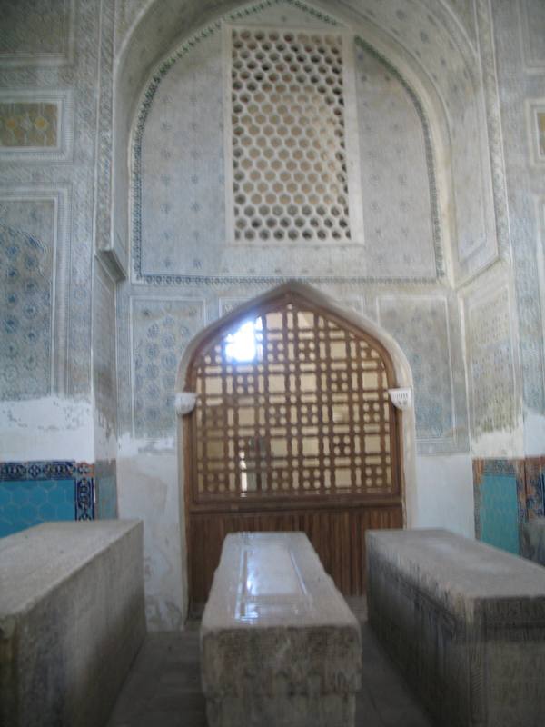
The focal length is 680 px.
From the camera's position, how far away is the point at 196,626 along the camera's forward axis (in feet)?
16.8

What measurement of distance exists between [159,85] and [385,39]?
2014mm

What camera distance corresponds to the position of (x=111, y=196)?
4.89 metres

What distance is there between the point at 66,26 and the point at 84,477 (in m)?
3.35

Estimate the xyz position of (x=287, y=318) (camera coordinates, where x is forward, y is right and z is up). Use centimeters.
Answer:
(578, 13, 38)

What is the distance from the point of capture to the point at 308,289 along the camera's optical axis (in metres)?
5.62

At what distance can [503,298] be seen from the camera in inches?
194

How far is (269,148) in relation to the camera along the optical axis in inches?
229

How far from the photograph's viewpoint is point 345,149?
5.85 metres

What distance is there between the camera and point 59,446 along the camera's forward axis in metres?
4.57

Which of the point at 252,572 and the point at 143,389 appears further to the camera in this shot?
the point at 143,389

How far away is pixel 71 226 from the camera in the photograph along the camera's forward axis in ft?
15.7

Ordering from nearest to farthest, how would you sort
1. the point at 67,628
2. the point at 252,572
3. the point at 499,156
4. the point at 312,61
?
the point at 67,628 → the point at 252,572 → the point at 499,156 → the point at 312,61

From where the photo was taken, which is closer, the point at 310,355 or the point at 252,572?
the point at 252,572

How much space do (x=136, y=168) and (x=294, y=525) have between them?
3.21m

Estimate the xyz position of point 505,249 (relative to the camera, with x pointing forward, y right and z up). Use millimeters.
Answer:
(4848, 1660, 812)

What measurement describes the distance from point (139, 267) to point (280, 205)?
4.31 feet

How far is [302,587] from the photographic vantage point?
2486 mm

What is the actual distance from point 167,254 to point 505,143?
271 centimetres

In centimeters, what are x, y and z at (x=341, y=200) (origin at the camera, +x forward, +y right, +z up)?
(582, 59, 139)

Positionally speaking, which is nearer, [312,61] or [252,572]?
[252,572]

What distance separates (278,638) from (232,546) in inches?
60.2

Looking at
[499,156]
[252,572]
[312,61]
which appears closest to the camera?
[252,572]
